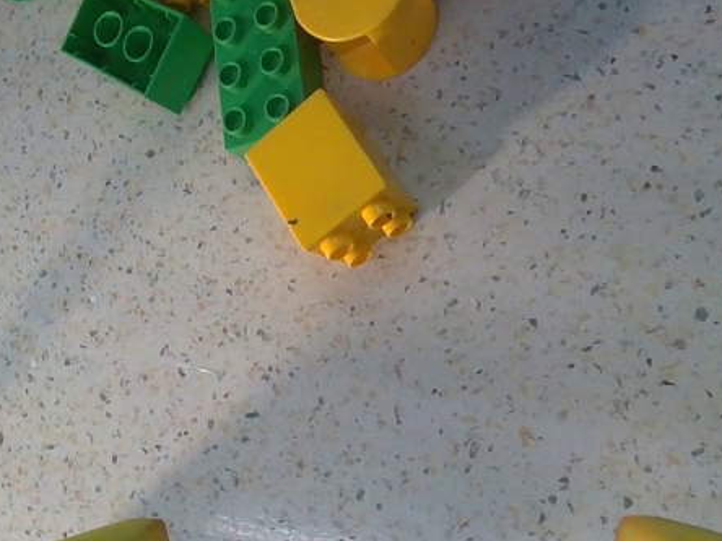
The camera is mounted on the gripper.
The depth of the yellow block at x=329, y=176 is 0.189 m.
Of the point at x=693, y=419 and the point at x=254, y=333, the one with the larger depth is the point at x=254, y=333.
In camera coordinates, the point at x=423, y=112 has a depth of 0.214 m.
